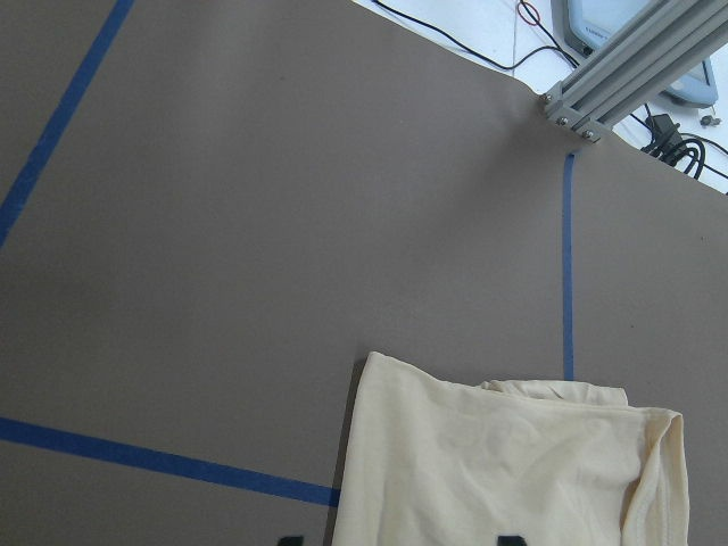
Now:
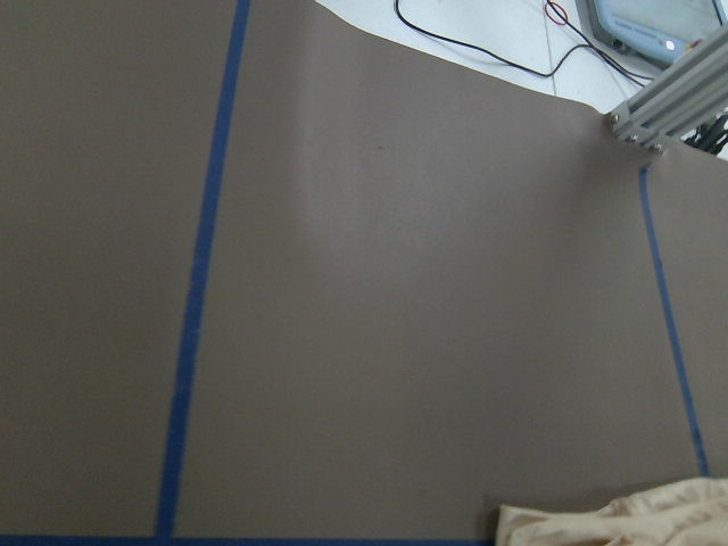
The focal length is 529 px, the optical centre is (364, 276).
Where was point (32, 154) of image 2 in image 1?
out of view
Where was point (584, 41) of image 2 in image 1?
[552, 44]
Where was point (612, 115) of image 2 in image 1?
[546, 96]
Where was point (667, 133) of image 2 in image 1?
[598, 119]
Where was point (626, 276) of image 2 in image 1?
[529, 250]
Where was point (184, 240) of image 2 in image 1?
[36, 119]
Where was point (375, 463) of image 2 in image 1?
[194, 372]
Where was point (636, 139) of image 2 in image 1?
[567, 122]
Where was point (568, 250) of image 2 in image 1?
[468, 212]
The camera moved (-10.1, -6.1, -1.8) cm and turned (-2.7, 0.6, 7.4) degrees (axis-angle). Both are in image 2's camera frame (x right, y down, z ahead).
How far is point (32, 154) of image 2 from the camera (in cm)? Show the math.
In image 1: out of view, so can't triangulate
Depth: about 31.3 cm
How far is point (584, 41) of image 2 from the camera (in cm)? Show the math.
In image 1: (552, 44)
Lens distortion: small
Corrected for the turn = (552, 44) rotated by (2.7, -0.6, -7.4) degrees = (516, -8)
Disparity in x = 516 - 584 = -68 px
Pixels from centre = 516 - 364 = 152 px
Depth = (focal length * move right - pixels from centre * move ahead) / disparity = (529 * (-10.1) - 152 * (-1.8)) / (-68) = (-5342.9 - (-273.6)) / (-68) = -5069.3 / (-68) = 74.5 cm
